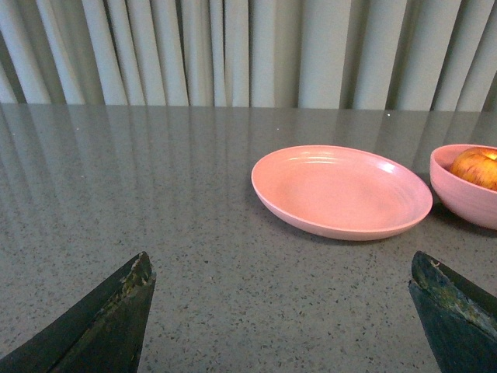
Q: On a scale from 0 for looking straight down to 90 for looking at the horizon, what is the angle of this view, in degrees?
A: 62
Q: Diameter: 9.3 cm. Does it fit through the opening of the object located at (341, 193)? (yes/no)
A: yes
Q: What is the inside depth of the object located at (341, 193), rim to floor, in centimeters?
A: 2.3
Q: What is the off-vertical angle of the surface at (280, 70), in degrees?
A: 3
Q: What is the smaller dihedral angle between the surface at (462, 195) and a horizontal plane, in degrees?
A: 74
